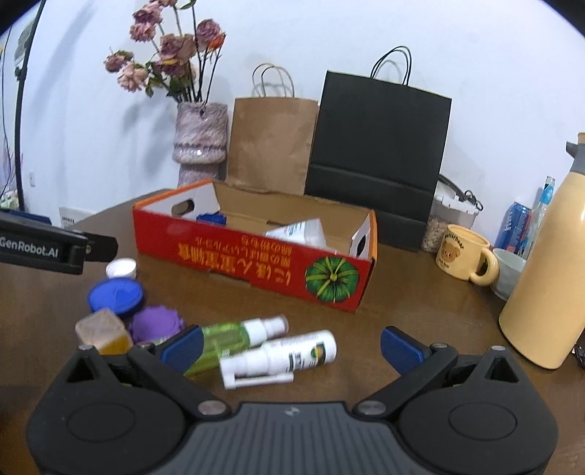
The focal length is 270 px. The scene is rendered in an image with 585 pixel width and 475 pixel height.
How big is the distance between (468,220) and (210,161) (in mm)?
580

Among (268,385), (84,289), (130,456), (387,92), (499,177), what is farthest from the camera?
(499,177)

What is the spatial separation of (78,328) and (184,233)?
0.181m

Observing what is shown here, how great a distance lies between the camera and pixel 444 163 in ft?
1.752

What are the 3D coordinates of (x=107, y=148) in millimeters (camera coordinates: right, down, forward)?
(-664, -412, 736)

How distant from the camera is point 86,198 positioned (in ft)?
2.804

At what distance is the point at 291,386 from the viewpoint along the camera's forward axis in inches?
8.12

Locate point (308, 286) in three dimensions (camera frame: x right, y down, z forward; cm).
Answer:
(1.7, 2.5, 30.7)

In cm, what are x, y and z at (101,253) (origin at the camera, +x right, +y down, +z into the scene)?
(-13.1, -0.7, 15.1)

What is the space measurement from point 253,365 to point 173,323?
86mm

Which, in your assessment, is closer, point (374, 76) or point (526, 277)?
point (526, 277)

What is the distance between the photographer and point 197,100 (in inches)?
19.92

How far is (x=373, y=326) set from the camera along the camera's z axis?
0.960 ft

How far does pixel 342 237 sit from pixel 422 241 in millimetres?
182

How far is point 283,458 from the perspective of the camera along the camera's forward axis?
41 mm

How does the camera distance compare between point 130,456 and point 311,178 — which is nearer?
point 130,456

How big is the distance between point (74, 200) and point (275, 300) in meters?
1.142

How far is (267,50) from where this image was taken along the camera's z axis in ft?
1.691

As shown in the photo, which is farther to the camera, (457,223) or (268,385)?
(457,223)

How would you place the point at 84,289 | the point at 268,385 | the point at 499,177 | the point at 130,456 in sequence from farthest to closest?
1. the point at 499,177
2. the point at 84,289
3. the point at 268,385
4. the point at 130,456

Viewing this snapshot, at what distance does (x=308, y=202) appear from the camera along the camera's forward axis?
0.495 m

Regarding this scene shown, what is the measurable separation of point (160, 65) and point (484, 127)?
73.0 cm

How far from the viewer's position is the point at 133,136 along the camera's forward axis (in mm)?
697
